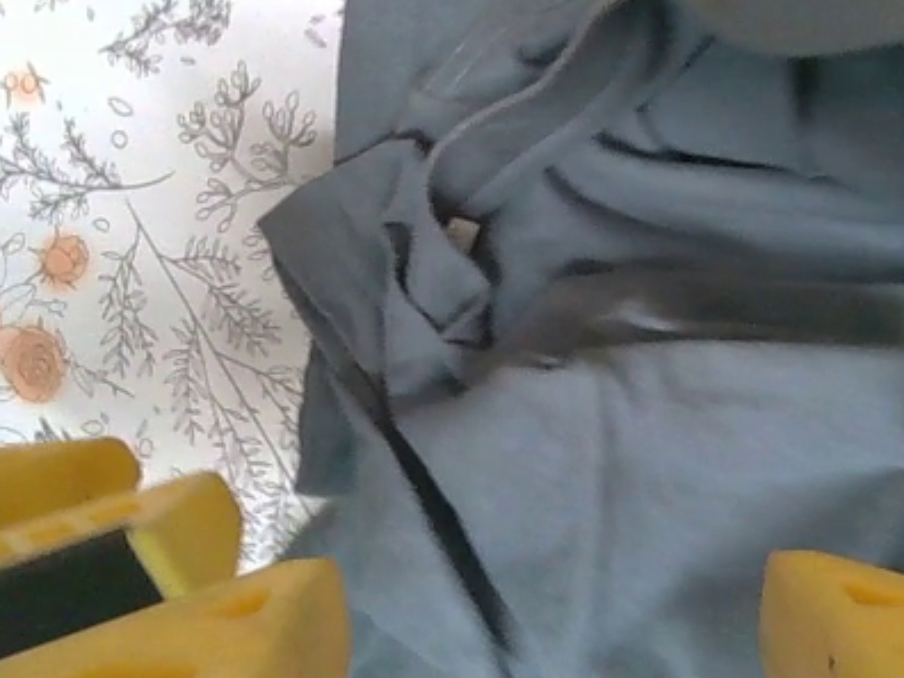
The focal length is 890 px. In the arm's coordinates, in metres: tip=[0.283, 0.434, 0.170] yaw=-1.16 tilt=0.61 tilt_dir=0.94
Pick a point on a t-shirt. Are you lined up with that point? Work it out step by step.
T-shirt: pixel (720, 464)
Where the gripper would land if it went straight down: (707, 457)
Gap right in the image ≈ 0.003 m
Gap up in the image ≈ -0.001 m
Image right, in the arm's axes = (cos(yaw), sin(yaw)) = (cos(-1.16), sin(-1.16)) = (0.399, -0.917)
Image up, in the arm's axes = (-sin(yaw), cos(yaw)) = (0.917, 0.399)
Move = gap right × image right + gap up × image up = 0.003 × (0.399, -0.917) + (-0.001) × (0.917, 0.399) = (0.000, -0.003) m
Target = tip + move = (0.283, 0.434) + (0.000, -0.003) = (0.283, 0.431) m
Distance to move = √(0.000² + (-0.003)²) = 0.003 m
Lined up (within 0.02 m)? 0.003 < 0.02, so yes
